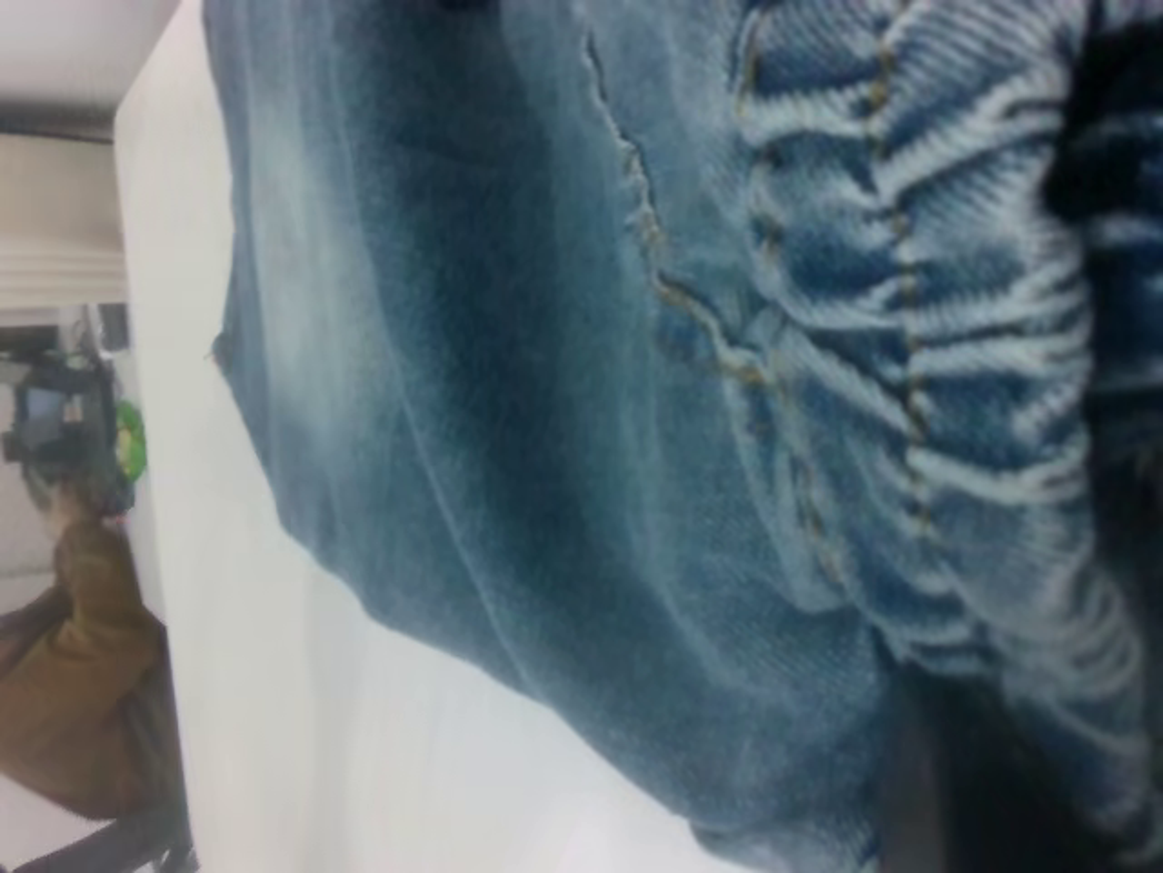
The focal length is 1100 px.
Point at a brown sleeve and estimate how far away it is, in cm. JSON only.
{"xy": [69, 681], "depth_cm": 184.7}
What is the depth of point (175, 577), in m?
0.811
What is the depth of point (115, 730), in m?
1.937
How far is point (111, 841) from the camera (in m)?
2.008
